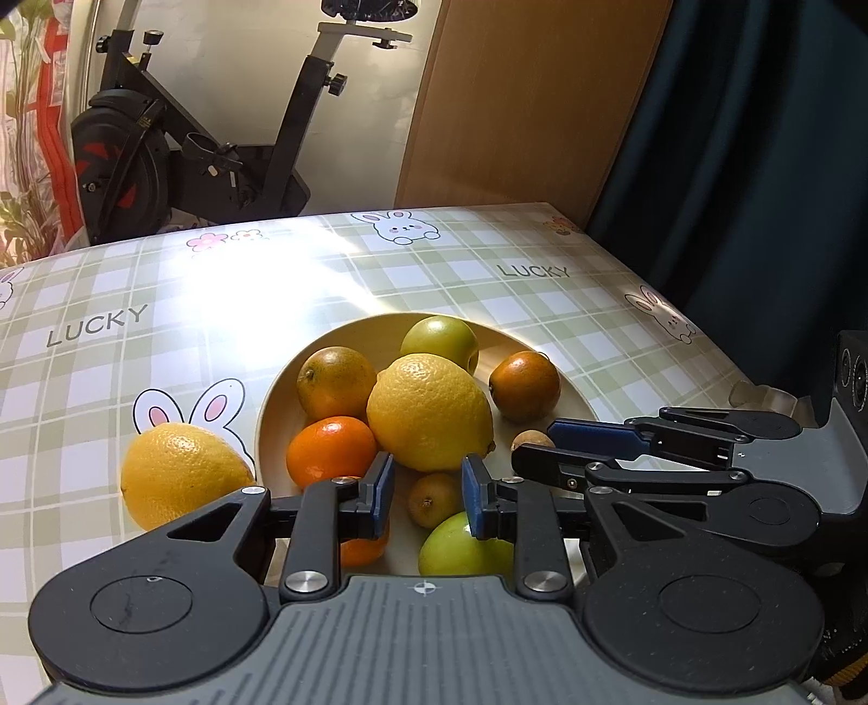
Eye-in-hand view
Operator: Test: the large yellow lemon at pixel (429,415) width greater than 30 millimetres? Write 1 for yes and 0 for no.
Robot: 1
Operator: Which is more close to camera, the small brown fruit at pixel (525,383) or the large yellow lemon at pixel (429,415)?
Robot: The large yellow lemon.
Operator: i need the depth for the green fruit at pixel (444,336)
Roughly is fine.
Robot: Around 226 millimetres.
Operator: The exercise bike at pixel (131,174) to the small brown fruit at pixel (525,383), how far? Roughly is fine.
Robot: Around 1113 millimetres.
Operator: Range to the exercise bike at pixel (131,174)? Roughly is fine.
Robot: Around 765 millimetres.
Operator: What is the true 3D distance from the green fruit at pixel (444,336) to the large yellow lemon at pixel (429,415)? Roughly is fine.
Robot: Around 63 millimetres.
